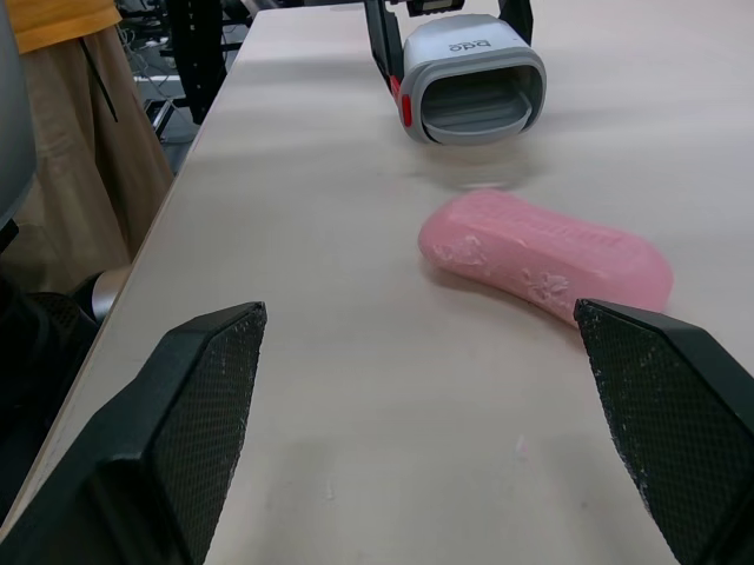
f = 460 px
(1) Camera-to-pink soap bar at (548, 258) range? Tell me briefly.
Solution: 6.2 inches or so.
(2) If you measured the pink soap bar at (548, 258) with a tape, what would you get along its longest side? Tell me briefly.
Solution: Roughly 3.5 inches at its longest.
